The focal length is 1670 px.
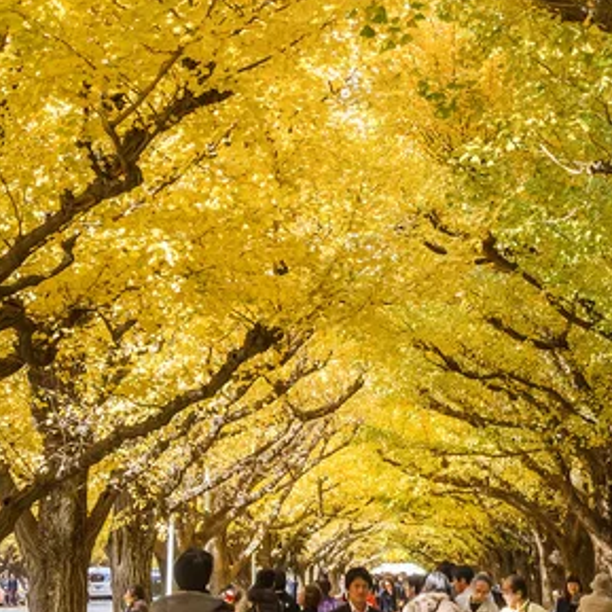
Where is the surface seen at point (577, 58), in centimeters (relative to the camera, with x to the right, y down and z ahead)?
(178, -162, 1106)

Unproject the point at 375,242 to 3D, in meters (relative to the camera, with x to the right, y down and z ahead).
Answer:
(0.78, -0.71, 18.71)

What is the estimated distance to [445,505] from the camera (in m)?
49.9

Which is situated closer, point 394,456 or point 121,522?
point 121,522

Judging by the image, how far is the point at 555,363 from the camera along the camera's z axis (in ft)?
82.4

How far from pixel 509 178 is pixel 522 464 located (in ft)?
59.9

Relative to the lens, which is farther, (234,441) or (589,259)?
(234,441)

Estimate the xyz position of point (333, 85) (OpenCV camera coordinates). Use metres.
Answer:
(0.29, -2.31, 17.78)

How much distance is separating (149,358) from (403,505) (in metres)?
31.0

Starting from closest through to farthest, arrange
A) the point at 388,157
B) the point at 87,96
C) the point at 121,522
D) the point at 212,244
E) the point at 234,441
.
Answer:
1. the point at 87,96
2. the point at 212,244
3. the point at 388,157
4. the point at 121,522
5. the point at 234,441

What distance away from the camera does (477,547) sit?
78.5 meters

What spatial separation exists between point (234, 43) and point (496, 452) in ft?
73.1

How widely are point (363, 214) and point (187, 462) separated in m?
6.83

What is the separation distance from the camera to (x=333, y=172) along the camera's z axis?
17.3m

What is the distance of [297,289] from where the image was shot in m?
16.2

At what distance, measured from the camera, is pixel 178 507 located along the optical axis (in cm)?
2659

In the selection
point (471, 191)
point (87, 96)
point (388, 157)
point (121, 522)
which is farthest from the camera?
point (121, 522)

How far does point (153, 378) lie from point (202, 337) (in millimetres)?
930

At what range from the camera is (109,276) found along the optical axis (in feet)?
44.7

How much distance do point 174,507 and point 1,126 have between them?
606 inches

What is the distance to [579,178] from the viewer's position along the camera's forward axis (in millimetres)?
14761

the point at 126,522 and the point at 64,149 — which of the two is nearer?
the point at 64,149

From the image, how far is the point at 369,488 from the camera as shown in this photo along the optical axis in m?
45.9
